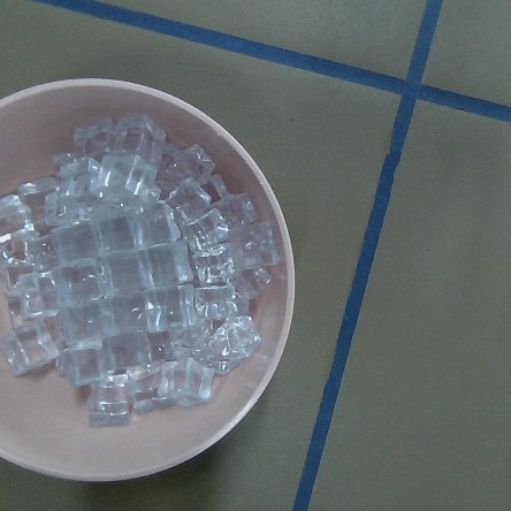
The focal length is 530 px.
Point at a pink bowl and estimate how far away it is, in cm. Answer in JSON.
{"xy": [29, 419], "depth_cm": 30.0}
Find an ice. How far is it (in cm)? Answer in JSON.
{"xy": [6, 215], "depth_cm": 30.9}
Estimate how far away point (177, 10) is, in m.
0.353
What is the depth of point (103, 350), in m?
0.306
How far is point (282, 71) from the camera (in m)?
0.354
